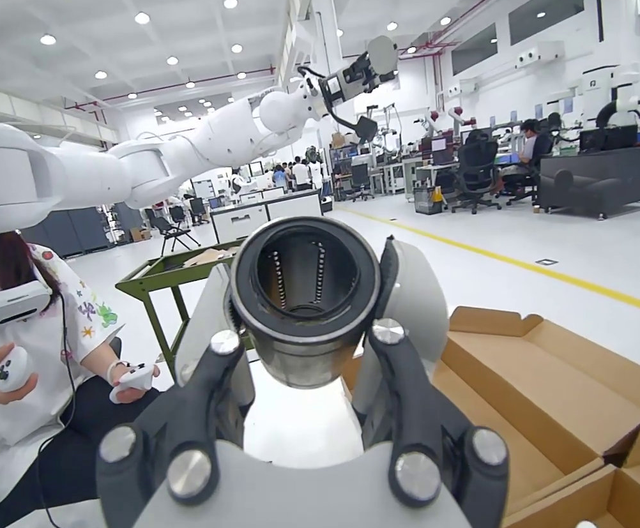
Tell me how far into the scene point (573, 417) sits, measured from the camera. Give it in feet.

1.2

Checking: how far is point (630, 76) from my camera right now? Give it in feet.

8.6

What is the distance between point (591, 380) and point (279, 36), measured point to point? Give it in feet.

23.0

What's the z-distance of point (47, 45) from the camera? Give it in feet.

13.9

